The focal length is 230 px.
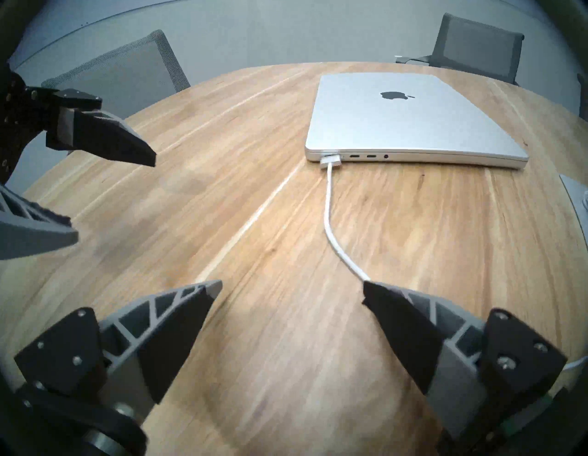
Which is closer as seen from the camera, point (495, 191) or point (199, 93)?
point (495, 191)

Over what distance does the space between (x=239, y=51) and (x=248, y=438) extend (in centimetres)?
271.1

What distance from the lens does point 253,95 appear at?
1.365 ft

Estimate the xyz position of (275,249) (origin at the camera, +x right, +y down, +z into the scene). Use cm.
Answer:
(-1.1, 1.8, 14.8)

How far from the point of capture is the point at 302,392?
9.0 cm

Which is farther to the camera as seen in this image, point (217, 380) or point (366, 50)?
point (366, 50)

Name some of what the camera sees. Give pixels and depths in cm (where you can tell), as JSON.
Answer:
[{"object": "silver MacBook", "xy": [411, 117], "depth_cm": 23.2}, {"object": "endmost port", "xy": [330, 158], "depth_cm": 19.7}, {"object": "wooden table", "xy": [223, 190], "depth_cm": 20.2}, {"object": "white charging cable", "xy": [328, 222]}]

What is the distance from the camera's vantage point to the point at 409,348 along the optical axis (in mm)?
72

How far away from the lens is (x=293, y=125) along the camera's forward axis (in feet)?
0.932

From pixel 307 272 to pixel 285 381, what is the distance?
0.193ft

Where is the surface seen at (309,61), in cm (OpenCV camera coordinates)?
(18.9, -162.9, 210.4)

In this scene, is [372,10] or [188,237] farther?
[372,10]

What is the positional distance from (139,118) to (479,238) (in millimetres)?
598

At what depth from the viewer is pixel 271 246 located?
150mm

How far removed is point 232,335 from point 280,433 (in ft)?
0.165

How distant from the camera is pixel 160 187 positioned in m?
0.220

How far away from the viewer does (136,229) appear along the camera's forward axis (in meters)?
0.178

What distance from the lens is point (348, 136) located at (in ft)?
0.696
